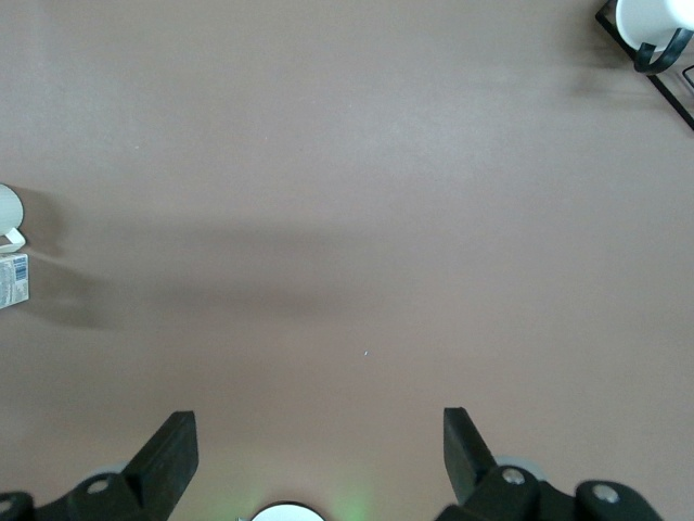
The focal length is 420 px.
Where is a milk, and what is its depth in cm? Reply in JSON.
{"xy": [12, 280], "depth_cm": 60.3}
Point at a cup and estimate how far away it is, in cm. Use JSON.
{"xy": [8, 207], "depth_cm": 57.2}
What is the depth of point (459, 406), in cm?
65.4
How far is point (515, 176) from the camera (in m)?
0.577
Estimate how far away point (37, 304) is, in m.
0.638
